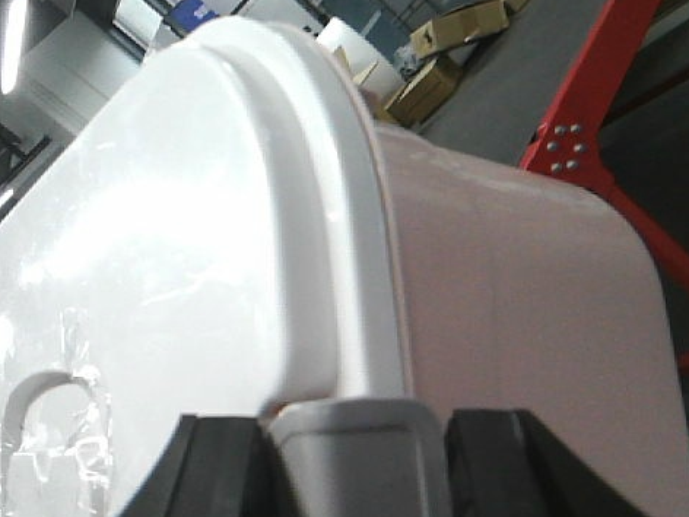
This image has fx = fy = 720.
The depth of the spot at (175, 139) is 176 mm.
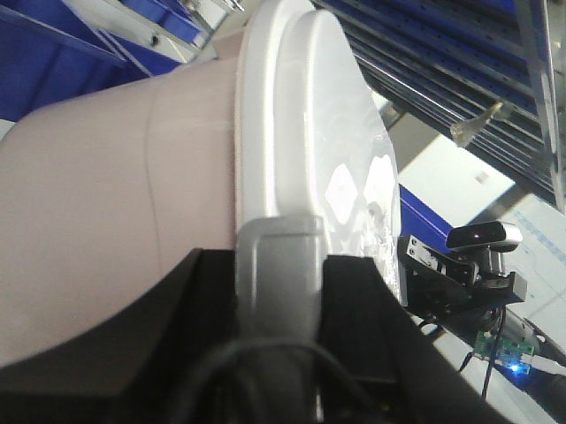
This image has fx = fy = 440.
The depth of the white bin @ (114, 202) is 168 mm.
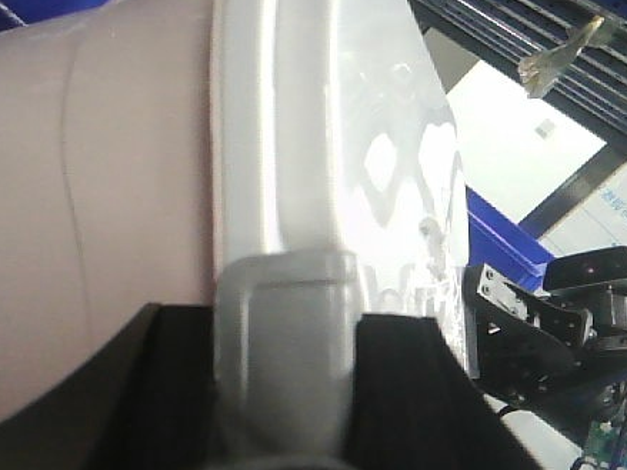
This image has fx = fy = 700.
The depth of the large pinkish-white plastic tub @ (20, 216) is 141 mm.
